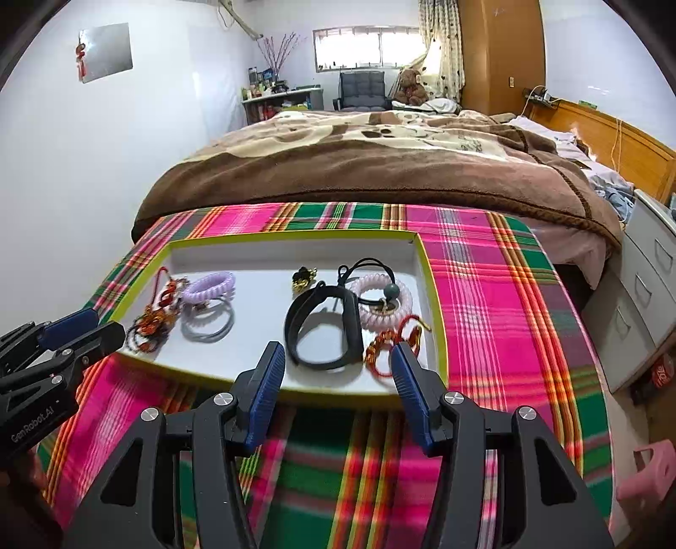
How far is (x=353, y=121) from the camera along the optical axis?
1.130 m

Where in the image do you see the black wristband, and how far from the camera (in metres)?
(325,325), 0.198 metres

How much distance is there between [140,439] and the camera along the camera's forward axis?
1.97 inches

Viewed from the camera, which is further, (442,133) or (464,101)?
(464,101)

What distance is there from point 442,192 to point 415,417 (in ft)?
1.961

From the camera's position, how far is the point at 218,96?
166.7 centimetres

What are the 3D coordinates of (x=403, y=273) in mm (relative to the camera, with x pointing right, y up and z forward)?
(62, 9, 234)

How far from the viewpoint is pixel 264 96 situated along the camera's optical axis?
6.620 ft

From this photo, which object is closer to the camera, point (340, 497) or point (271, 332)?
point (340, 497)

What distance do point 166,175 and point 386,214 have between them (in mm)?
834

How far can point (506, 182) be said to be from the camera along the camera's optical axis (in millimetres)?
550

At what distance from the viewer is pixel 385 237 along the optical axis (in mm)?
234

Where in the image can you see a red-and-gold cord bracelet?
[390, 342]

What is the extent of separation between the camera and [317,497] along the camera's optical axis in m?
0.109

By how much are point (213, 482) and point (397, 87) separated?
2.844 meters

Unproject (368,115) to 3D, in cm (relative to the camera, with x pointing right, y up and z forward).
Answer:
(17.0, 88.7, 116.6)

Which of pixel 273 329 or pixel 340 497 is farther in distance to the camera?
pixel 273 329

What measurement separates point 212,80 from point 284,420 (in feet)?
8.222

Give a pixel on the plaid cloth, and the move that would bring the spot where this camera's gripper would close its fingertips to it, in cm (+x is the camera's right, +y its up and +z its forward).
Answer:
[485, 295], offset (13.3, 2.5, 7.7)

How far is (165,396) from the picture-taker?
0.514 ft

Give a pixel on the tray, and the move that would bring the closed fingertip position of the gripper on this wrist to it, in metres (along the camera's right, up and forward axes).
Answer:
(257, 324), offset (-0.065, 0.003, 0.075)

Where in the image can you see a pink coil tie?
(382, 302)
